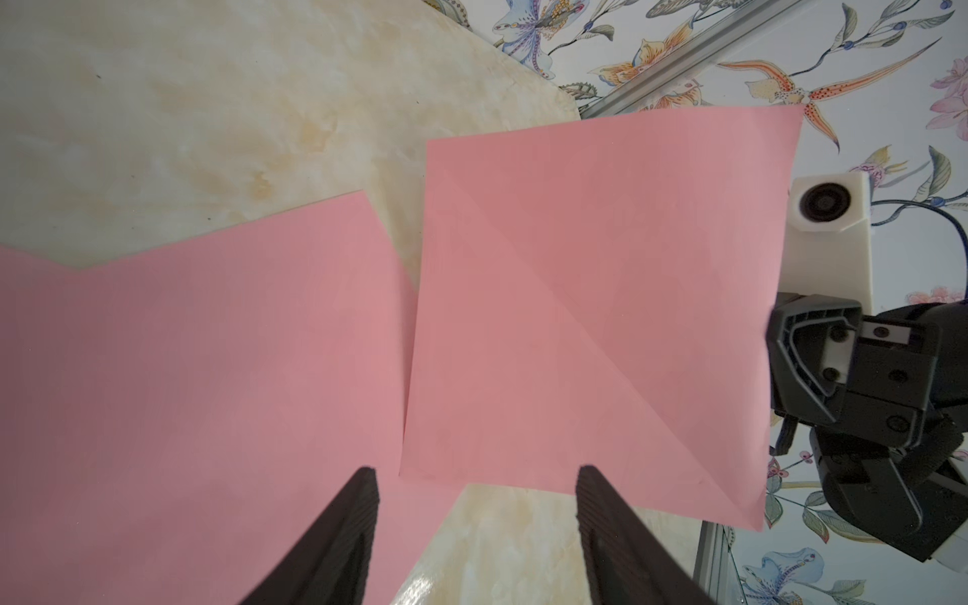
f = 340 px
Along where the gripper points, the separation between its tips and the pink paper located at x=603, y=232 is 9.8 cm.
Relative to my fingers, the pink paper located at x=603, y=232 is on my right.
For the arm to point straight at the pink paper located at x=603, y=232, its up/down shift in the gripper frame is 3.9 cm up.
